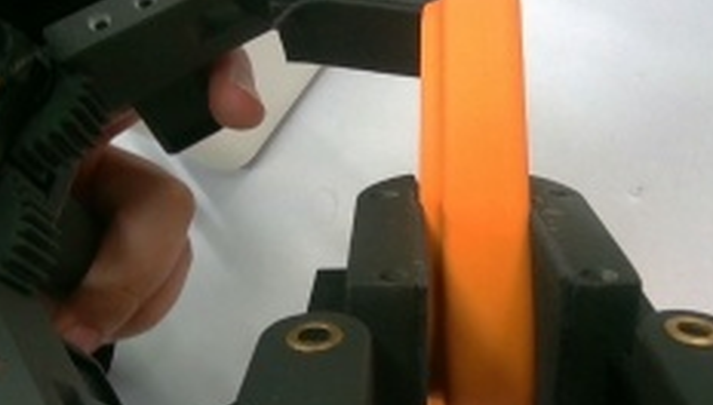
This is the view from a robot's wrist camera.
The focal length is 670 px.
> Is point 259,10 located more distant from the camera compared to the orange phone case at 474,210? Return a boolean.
True
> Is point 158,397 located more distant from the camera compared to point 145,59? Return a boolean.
True
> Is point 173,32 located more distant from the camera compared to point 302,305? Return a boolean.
False
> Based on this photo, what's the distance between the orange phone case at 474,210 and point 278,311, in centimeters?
25.6 cm
